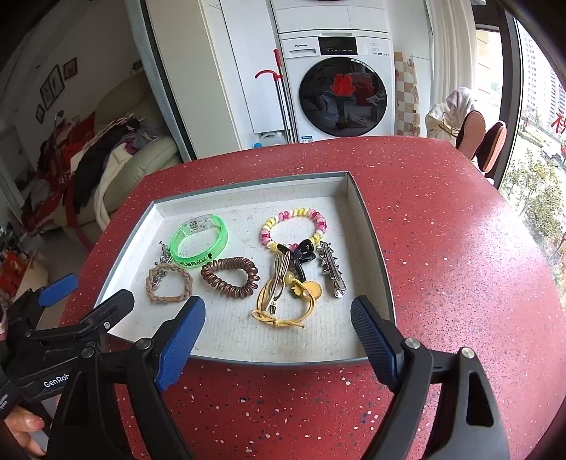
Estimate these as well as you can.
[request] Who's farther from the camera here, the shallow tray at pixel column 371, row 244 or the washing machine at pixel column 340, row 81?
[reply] The washing machine.
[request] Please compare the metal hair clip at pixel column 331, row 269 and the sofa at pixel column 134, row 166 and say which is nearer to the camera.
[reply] The metal hair clip.
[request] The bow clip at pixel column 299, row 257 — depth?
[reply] Roughly 195 millimetres.
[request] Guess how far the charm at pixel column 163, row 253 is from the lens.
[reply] Roughly 248 millimetres.
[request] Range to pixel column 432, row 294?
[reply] Roughly 161 millimetres.
